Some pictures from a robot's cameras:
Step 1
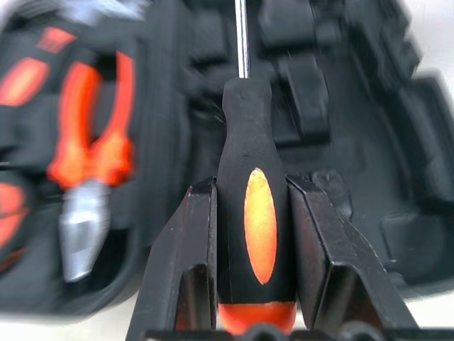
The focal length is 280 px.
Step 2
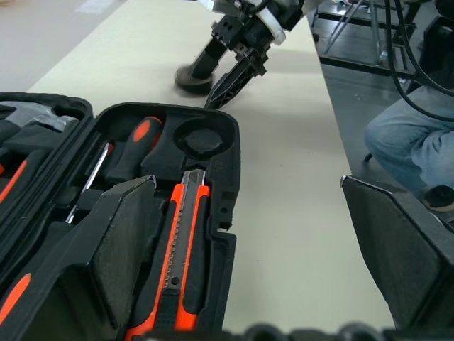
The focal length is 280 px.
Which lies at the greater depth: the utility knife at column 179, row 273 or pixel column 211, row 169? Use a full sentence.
Of the utility knife at column 179, row 273 and pixel column 211, row 169, the one sitting further away is pixel column 211, row 169.
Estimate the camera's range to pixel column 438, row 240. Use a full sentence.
The scene depth at pixel column 438, row 240 is 6.1 centimeters.
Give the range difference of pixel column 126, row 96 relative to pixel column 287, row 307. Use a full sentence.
Pixel column 126, row 96 is farther from the camera than pixel column 287, row 307 by 15.8 centimeters.
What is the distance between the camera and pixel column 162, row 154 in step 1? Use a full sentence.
The range from the camera to pixel column 162, row 154 in step 1 is 14.6 centimeters.
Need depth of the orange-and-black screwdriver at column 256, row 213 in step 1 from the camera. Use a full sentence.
The distance from the camera to the orange-and-black screwdriver at column 256, row 213 in step 1 is 7.5 centimeters.
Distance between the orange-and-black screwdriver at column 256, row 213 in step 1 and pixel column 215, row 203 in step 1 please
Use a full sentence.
The orange-and-black screwdriver at column 256, row 213 in step 1 and pixel column 215, row 203 in step 1 are 1.1 centimeters apart.
